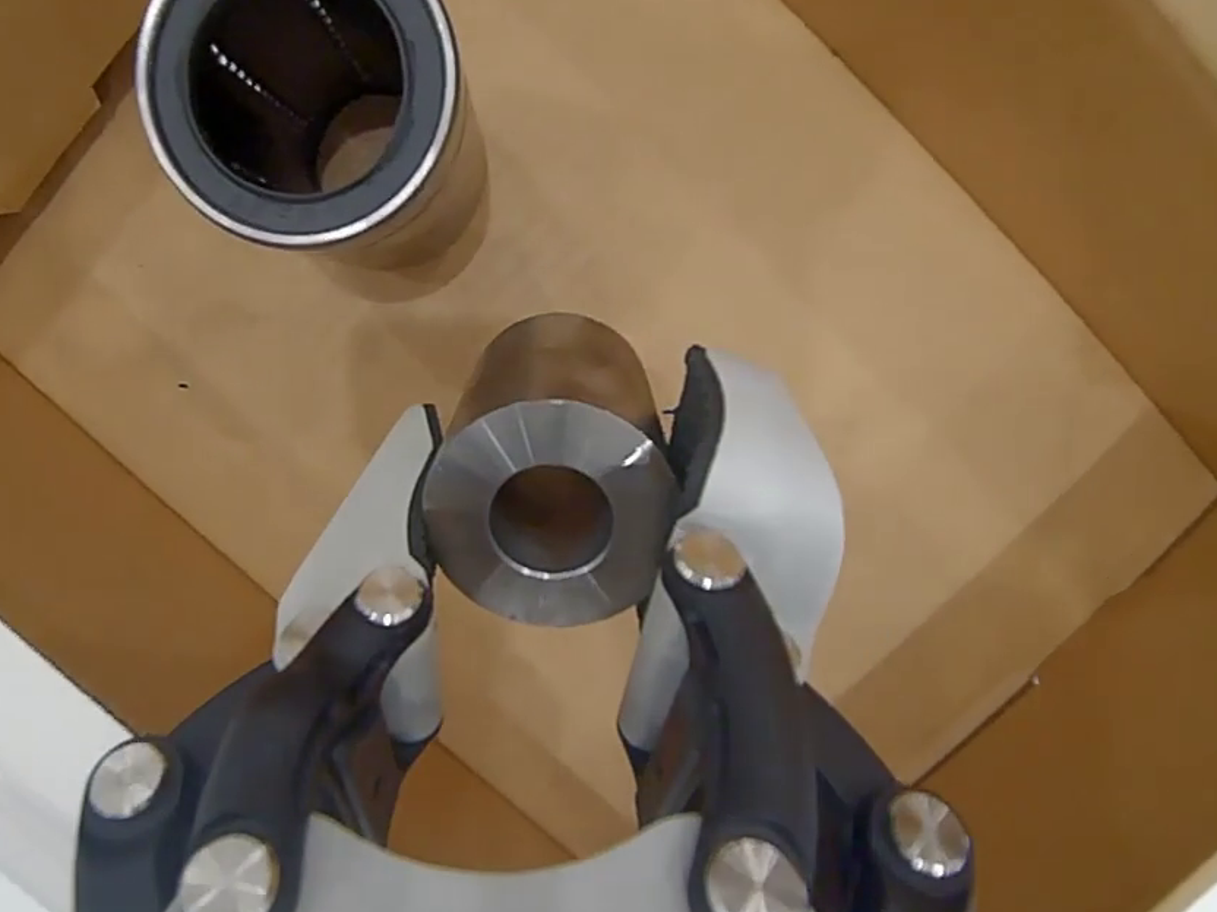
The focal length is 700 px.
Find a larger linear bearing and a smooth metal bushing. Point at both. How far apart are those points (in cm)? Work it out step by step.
Larger linear bearing: at (300, 94), depth: about 14.4 cm
Smooth metal bushing: at (550, 532), depth: about 10.5 cm
Offset in the image plane: about 9.7 cm
Depth offset = 14.4 - 10.5 = 3.9 cm
Total distance = sqrt(offset in the image plane^2 + depth offset^2) = sqrt(9.7^2 + 3.9^2) = 10.5 cm
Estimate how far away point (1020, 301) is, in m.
0.171
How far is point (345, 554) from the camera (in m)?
0.096
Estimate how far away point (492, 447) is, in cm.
10.1
